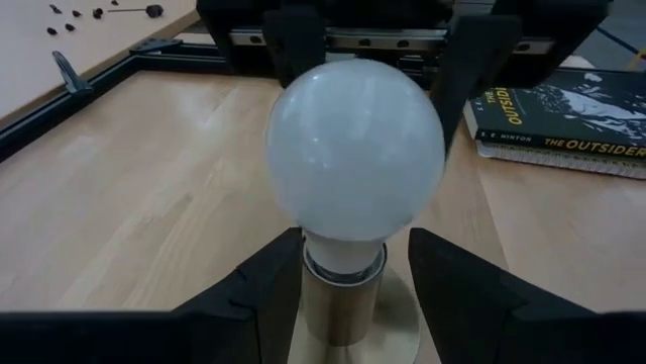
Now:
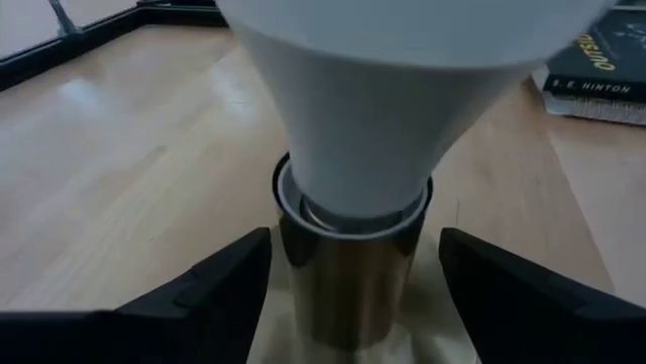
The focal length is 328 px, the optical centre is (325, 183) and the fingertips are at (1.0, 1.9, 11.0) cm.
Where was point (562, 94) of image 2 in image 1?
[488, 142]
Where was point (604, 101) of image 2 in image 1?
[515, 147]
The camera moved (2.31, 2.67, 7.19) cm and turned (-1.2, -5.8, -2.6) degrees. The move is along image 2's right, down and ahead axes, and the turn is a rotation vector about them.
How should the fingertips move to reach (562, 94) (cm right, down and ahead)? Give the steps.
Same point in image 1: (488, 142)
Lens distortion: small
Without the rotation = (488, 142) rotated by (1.2, 5.8, 2.6) degrees = (534, 141)
Disparity in y = 141 - 94 = 47 px
Pixels from centre = 141 - 183 = -42 px
Depth = (focal length · move down - pixels from centre · move ahead) / disparity = (328 · 2.67 - (-42) · 7.19) / 47 = (875.76 - (-301.98)) / 47 = 1177.74 / 47 = 25.1 cm
Right of the camera ≈ 18.4 cm
Down from the camera ≈ -6.9 cm
From the fingertips = (right, down, depth) - fingertips = (18.4, -6.9, 25.1) - (1.0, 1.9, 11.0) = (17.4, -8.8, 14.1) cm
Between the fingers? no
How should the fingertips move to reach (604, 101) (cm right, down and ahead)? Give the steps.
Same point in image 1: (515, 147)
Lens distortion: small
Without the rotation = (515, 147) rotated by (1.2, 5.8, 2.6) degrees = (565, 147)
Disparity in y = 147 - 101 = 46 px
Pixels from centre = 147 - 183 = -36 px
Depth = (focal length · move down - pixels from centre · move ahead) / disparity = (328 · 2.67 - (-36) · 7.19) / 46 = (875.76 - (-258.84)) / 46 = 1134.6 / 46 = 24.7 cm
Right of the camera ≈ 21.3 cm
Down from the camera ≈ -6.3 cm
From the fingertips = (right, down, depth) - fingertips = (21.3, -6.3, 24.7) - (1.0, 1.9, 11.0) = (20.3, -8.2, 13.7) cm
Between the fingers? no
